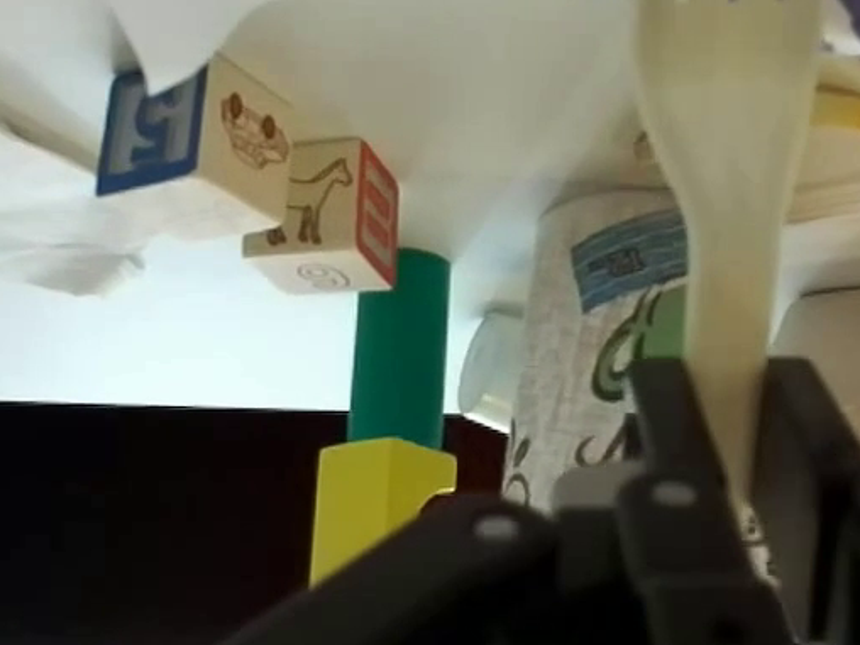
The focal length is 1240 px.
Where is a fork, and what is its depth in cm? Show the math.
Location: (728, 33)
Endpoints: (636, 80), (810, 110)
Apparent size = √((810 - 636)² + (110 - 80)²) = 177 px
True size ≈ 2.4 cm
Distance from the camera = focal length × true size / apparent size = 1240 × 2.4 / 177 = 16.8 cm
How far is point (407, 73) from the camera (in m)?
0.28
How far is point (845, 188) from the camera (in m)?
0.30
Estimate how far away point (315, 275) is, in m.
0.32
